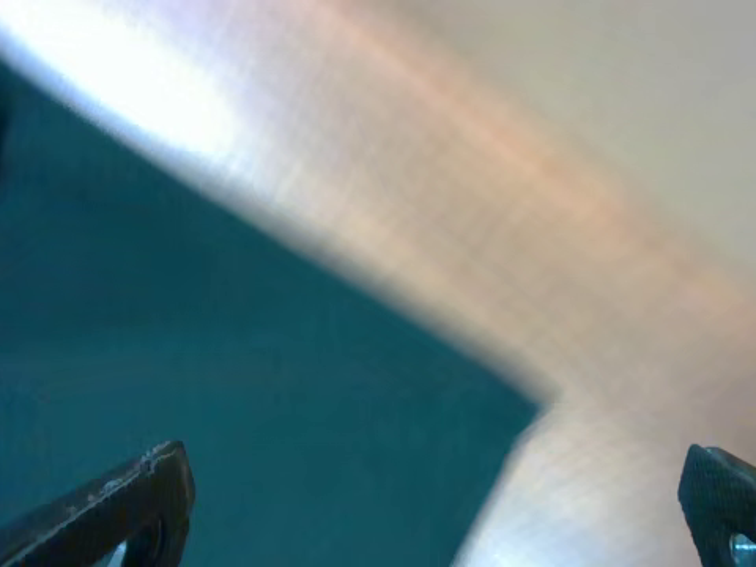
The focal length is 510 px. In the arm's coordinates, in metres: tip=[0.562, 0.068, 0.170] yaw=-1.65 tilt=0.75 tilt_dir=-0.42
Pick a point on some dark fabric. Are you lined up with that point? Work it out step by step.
Dark fabric: pixel (150, 329)
Where the gripper would land if lowered vertically: (345, 437)
Error right in the image ~ -0.096 m
Error up in the image ~ 0.050 m
Image right, in the arm's axes = (cos(yaw), sin(yaw)) = (cos(-1.65), sin(-1.65)) = (-0.079, -0.997)
Image up, in the arm's axes = (-sin(yaw), cos(yaw)) = (0.997, -0.079)
Move = error right * image right + error up * image up = -0.096 * (-0.079, -0.997) + 0.050 * (0.997, -0.079) = (0.057, 0.092) m
Target = tip + move = (0.562, 0.068) + (0.057, 0.092) = (0.619, 0.160) m
Length of the move = sqrt(0.057**2 + 0.092**2) = 0.108 m
Lined up (within 0.02 m)? 0.108 >= 0.02, so no
